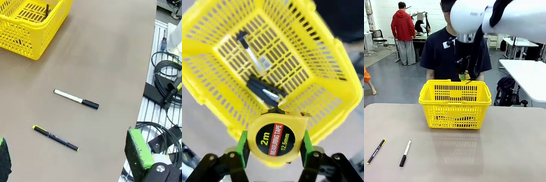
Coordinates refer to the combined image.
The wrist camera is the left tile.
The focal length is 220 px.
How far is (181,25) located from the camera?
0.956 metres

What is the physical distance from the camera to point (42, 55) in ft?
2.225

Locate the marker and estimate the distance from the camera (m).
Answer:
[76, 99], 0.614 m

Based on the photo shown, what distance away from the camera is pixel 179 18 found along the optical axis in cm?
248.4

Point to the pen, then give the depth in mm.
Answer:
(56, 139), 543 mm

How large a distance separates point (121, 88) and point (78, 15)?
1.162 feet

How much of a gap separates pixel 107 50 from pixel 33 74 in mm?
273

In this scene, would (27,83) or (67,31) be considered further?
(67,31)

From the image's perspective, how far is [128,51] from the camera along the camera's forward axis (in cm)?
75.9

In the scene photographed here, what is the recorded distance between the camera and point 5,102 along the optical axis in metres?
0.569

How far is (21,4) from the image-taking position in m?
0.768

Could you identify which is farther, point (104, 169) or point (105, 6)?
point (105, 6)

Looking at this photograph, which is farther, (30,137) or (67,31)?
(67,31)

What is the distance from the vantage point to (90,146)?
0.557m

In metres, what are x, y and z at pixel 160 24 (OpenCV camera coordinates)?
(0.401, -0.360, 1.119)

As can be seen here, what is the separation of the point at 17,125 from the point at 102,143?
9.11 inches

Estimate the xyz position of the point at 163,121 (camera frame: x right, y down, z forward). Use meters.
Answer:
(0.288, 0.120, 0.809)

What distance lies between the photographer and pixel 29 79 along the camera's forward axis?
622 millimetres

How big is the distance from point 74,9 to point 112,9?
16.8 centimetres
